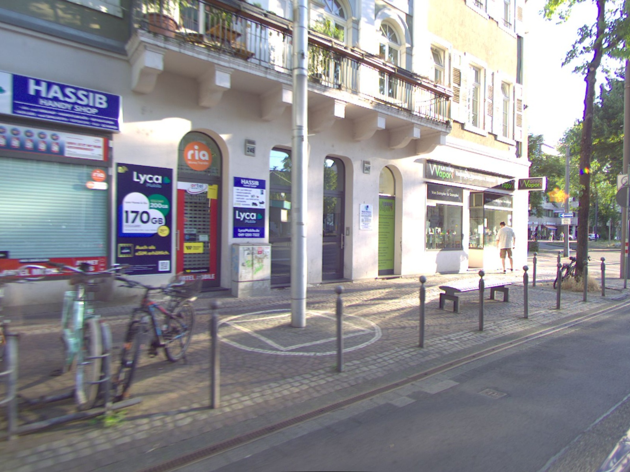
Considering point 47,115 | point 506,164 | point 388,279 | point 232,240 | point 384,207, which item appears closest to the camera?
point 47,115

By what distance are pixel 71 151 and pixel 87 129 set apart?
46 centimetres

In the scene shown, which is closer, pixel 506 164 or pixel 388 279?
pixel 388 279

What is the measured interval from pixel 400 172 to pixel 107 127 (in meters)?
8.01

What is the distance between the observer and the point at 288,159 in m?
10.6

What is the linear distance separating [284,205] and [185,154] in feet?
10.4

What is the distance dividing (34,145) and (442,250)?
37.1 feet

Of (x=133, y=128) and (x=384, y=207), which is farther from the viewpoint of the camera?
(x=384, y=207)

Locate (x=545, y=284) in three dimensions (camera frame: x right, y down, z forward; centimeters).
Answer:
(658, 133, 1090)

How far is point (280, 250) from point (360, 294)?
10.2 ft

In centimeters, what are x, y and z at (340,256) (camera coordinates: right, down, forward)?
(73, 56, 1097)

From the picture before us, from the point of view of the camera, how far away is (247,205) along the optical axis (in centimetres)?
873

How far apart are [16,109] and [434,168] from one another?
35.3 feet

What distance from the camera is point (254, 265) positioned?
8.56 metres

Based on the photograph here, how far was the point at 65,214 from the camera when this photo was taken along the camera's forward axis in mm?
6806

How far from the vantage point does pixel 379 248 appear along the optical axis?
11749mm

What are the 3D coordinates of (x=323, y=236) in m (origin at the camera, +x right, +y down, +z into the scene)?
(0.25, 0.03, 10.48)

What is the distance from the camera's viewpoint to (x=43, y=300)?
659 cm

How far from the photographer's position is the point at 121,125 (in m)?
7.24

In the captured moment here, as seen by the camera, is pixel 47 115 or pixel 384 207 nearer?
pixel 47 115

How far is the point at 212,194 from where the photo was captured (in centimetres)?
863

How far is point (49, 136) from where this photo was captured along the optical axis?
259 inches

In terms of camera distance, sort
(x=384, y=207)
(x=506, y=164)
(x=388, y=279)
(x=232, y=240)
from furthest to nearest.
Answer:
(x=506, y=164), (x=384, y=207), (x=388, y=279), (x=232, y=240)
